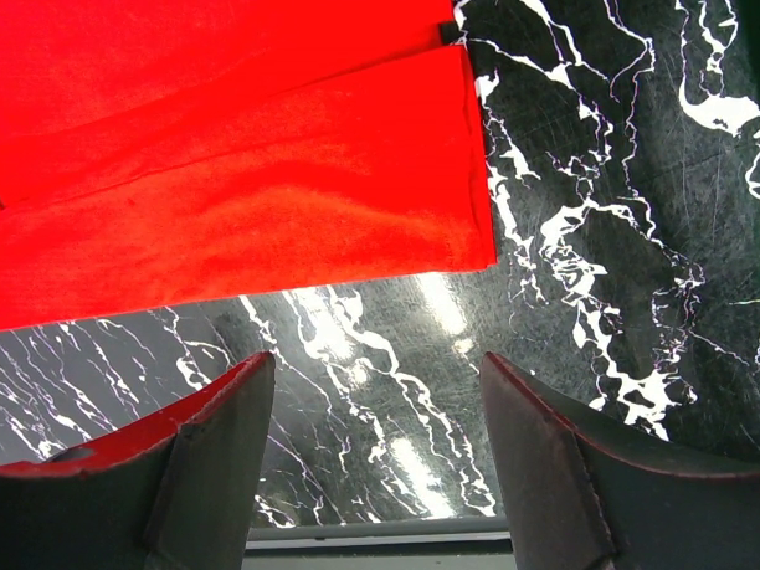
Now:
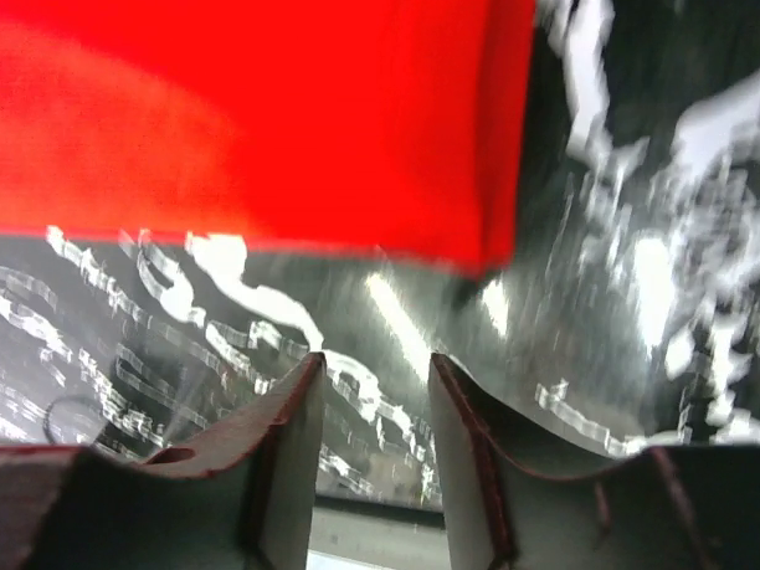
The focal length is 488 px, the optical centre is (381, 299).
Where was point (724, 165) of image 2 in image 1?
[562, 243]
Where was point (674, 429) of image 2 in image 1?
[597, 395]
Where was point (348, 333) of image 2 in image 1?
[413, 355]
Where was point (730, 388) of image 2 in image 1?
[611, 357]
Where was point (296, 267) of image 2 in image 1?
[387, 315]
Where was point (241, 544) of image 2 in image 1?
on the gripper
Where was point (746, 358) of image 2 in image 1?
[609, 335]
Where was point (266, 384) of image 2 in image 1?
[356, 412]
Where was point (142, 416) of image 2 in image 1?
hidden
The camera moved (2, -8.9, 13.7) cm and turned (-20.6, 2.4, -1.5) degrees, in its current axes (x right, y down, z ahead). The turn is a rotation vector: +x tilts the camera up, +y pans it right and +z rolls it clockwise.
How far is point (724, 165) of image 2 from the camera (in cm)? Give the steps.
In image 1: (562, 243)
Lens distortion: small
Corrected for the turn = (562, 243) rotated by (20.6, -2.4, 1.5) degrees = (562, 57)
Disparity in x = 562 - 724 = -162 px
Pixels from centre = 562 - 381 = 181 px
Depth = (focal length * move right - pixels from centre * move ahead) / disparity = (488 * 2 - 181 * 13.7) / (-162) = (976 - 2479.7) / (-162) = -1503.7 / (-162) = 9.3 cm
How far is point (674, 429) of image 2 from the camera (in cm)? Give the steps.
In image 1: (597, 395)
Lens distortion: small
Corrected for the turn = (597, 395) rotated by (20.6, -2.4, 1.5) degrees = (571, 223)
Disparity in y = 223 - 429 = -206 px
Pixels from centre = 223 - 299 = -76 px
Depth = (focal length * move down - pixels from centre * move ahead) / disparity = (488 * (-8.9) - (-76) * 13.7) / (-206) = (-4343.2 - (-1041.2)) / (-206) = -3302 / (-206) = 16.0 cm
